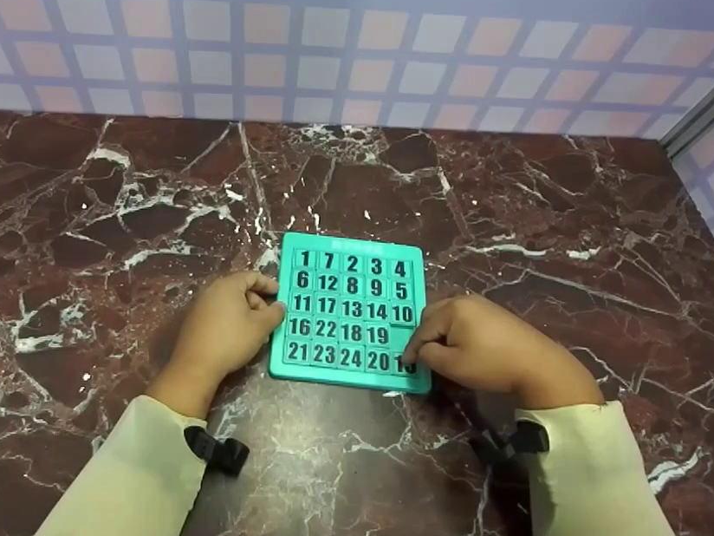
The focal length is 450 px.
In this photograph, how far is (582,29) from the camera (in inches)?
26.48

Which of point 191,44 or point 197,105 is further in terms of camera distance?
point 197,105

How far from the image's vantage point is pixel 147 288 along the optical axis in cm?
52.7

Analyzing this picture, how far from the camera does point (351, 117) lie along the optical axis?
741 mm

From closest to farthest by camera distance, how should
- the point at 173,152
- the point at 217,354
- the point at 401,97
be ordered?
the point at 217,354 < the point at 173,152 < the point at 401,97

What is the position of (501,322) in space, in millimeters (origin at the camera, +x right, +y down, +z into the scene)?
(134, 51, 457)

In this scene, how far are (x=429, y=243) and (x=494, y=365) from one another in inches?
9.56

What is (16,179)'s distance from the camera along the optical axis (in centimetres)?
55.9

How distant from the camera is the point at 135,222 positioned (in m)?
0.57

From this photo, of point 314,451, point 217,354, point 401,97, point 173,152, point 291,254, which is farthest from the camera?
point 401,97

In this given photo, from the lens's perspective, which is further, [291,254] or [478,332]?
[291,254]

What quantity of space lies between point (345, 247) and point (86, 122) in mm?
438

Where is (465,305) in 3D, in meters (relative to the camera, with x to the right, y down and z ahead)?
(0.105, 0.037, 0.469)

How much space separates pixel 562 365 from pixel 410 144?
42.6 centimetres

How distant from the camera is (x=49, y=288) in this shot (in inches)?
19.63

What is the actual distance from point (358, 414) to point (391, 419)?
37 mm

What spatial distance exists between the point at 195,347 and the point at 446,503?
0.30m

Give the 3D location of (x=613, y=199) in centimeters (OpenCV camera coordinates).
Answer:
(38.4, -10.4, 76.1)

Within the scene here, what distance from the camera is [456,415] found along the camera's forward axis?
1.750 ft

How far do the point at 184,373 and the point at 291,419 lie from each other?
0.14 metres

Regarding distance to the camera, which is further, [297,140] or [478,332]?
[297,140]

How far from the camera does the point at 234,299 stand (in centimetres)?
46.3

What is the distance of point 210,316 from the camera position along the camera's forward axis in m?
0.44
